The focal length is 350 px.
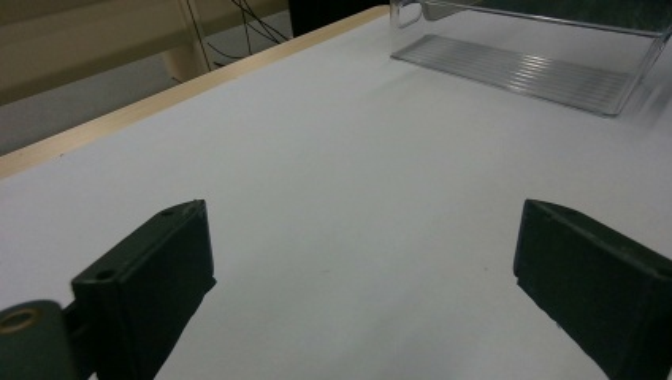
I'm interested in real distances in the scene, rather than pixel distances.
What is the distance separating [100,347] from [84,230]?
0.234m

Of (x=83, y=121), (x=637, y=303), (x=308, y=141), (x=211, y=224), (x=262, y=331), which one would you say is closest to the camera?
(x=637, y=303)

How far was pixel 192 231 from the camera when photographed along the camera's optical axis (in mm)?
81

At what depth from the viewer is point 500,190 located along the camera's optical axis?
0.256 meters

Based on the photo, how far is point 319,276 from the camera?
20.9 cm

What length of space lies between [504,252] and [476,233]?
0.068 feet

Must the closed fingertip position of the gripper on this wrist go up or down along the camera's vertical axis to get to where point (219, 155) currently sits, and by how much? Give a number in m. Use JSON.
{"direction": "up", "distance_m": 0.038}

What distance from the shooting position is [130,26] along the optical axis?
1.403 meters

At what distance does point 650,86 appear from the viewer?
0.355 m

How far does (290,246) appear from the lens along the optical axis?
0.228 metres

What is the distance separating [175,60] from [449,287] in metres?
2.139

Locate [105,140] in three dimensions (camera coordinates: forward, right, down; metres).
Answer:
(0.337, -0.228, -0.050)

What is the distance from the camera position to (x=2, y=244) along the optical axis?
0.240m

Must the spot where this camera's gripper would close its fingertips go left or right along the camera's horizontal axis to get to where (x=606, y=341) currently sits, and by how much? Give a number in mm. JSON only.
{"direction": "right", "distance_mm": 46}

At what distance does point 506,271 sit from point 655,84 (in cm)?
32.0

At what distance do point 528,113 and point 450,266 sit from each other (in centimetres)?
21.0

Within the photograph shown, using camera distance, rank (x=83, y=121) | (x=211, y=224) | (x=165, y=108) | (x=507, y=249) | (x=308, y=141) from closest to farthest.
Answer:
(x=507, y=249)
(x=211, y=224)
(x=308, y=141)
(x=165, y=108)
(x=83, y=121)

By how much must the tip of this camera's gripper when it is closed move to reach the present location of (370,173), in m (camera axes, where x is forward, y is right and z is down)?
(0.165, 0.018, -0.021)

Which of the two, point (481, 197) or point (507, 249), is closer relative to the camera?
point (507, 249)

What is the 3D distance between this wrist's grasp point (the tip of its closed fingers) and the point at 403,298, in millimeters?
103

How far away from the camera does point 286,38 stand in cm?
180.8

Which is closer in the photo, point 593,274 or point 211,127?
point 593,274

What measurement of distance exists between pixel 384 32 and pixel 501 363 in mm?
491

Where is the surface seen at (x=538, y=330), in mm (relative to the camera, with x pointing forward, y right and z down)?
(178, 105, 73)

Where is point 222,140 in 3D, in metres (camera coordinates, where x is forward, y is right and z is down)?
(0.327, -0.108, -0.048)

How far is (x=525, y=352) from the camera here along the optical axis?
17.0 centimetres

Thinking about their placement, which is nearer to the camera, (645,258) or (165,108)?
(645,258)
